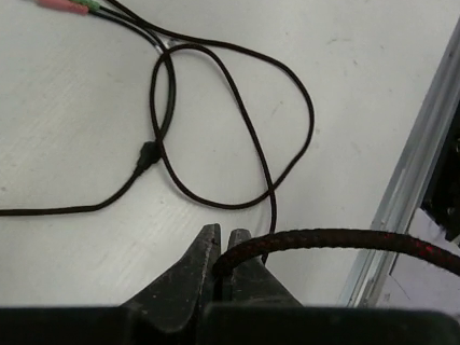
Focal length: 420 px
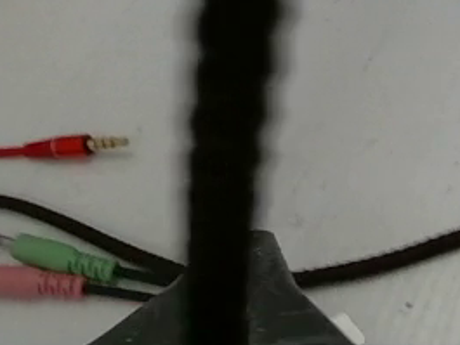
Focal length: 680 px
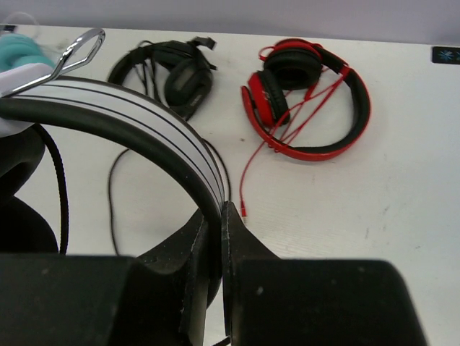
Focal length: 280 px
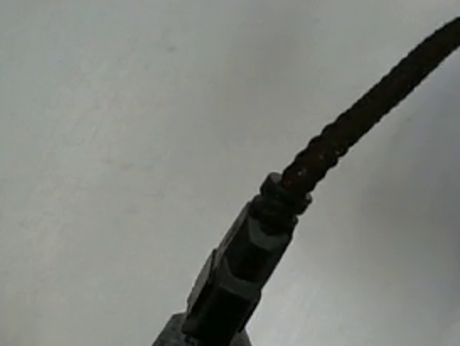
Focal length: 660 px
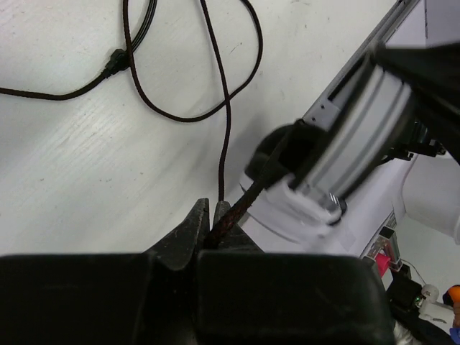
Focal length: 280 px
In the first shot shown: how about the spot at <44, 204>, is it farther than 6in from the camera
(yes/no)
yes
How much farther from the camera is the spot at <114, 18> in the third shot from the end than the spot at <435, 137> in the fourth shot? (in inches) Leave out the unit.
8.8
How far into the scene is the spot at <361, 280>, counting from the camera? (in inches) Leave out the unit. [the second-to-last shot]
13.4
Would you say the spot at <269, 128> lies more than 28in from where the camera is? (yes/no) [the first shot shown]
no
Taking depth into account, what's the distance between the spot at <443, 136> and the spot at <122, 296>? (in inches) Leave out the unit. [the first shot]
16.2
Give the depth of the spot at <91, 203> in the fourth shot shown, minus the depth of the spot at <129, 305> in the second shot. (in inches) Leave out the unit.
5.2
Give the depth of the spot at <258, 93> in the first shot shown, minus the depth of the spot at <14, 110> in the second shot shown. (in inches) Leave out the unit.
6.0
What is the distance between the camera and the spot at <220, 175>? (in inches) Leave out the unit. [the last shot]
14.2
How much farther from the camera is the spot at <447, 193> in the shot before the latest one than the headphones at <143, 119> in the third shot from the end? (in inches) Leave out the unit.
10.5
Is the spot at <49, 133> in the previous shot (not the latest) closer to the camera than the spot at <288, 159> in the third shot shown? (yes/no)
yes
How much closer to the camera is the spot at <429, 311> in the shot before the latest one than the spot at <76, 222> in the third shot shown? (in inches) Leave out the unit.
4.7
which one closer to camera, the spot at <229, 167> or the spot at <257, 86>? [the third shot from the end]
spot at <257, 86>
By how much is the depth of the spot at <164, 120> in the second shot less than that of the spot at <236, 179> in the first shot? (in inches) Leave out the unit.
5.9
